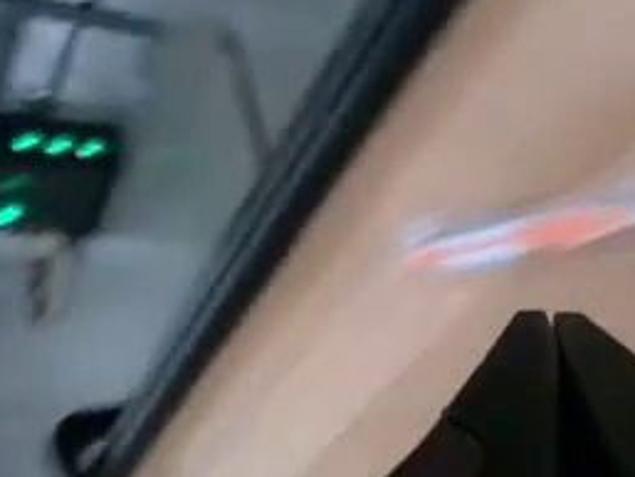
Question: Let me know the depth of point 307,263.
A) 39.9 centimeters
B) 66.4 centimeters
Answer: A

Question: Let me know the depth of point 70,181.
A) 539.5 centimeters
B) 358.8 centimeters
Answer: B

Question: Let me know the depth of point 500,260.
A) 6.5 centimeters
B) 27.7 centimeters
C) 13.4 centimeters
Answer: B

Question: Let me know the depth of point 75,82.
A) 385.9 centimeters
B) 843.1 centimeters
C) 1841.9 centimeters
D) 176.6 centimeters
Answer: A

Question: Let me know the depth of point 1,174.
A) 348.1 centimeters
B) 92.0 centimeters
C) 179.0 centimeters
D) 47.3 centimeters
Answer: A

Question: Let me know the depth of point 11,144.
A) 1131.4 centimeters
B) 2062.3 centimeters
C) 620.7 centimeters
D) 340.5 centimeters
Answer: D

